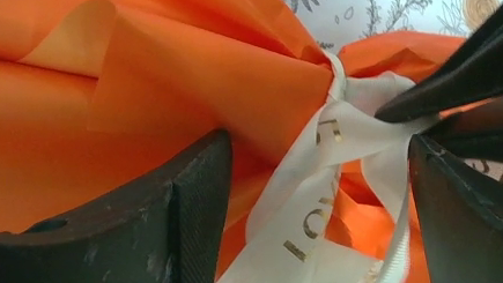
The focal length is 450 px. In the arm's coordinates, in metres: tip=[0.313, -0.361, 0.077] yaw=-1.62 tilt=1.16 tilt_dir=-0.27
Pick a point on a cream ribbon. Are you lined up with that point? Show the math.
Cream ribbon: pixel (320, 188)
Spot straight below the gripper: (318, 142)
Gap right in the image ≈ 0.001 m
Gap up in the image ≈ -0.015 m
Image right, in the arm's axes = (cos(yaw), sin(yaw)) = (cos(-1.62), sin(-1.62)) = (-0.049, -0.999)
Image up, in the arm's axes = (-sin(yaw), cos(yaw)) = (0.999, -0.049)
Move = gap right × image right + gap up × image up = 0.001 × (-0.049, -0.999) + (-0.015) × (0.999, -0.049) = (-0.015, 0.000) m
New position = tip + move = (0.313, -0.361) + (-0.015, 0.000) = (0.298, -0.361) m
Distance to move = √((-0.015)² + 0.000²) = 0.015 m
Lined up (within 0.02 m)? 0.015 < 0.02, so yes
